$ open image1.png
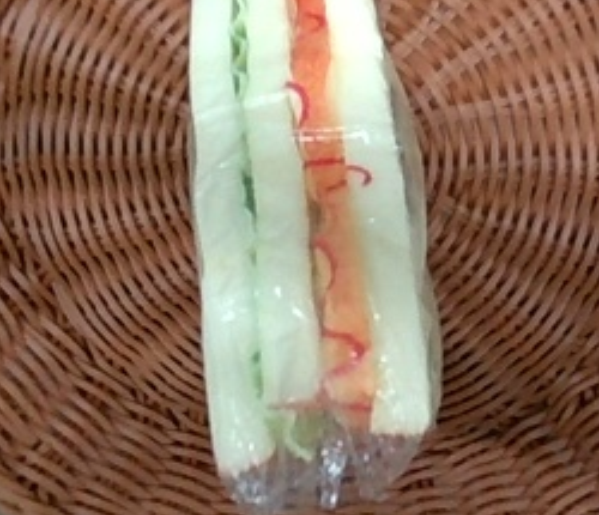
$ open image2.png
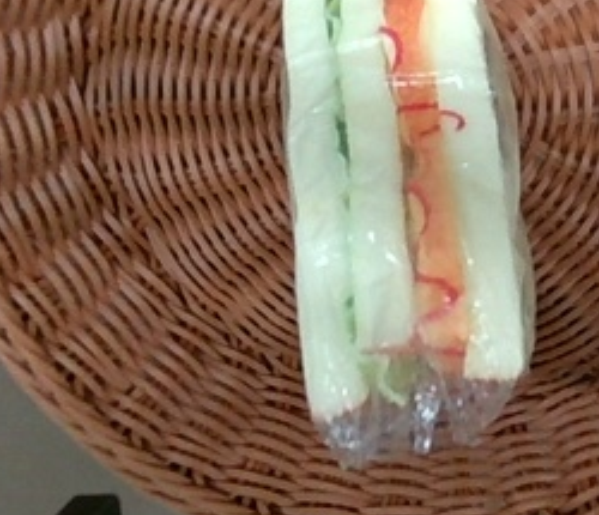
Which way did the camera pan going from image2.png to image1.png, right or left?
Right.
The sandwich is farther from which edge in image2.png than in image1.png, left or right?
Left.
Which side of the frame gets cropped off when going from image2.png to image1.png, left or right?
Left.
